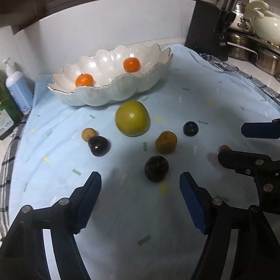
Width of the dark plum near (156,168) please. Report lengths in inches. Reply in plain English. The physical width of the dark plum near (156,168) comes out to 1.0 inches.
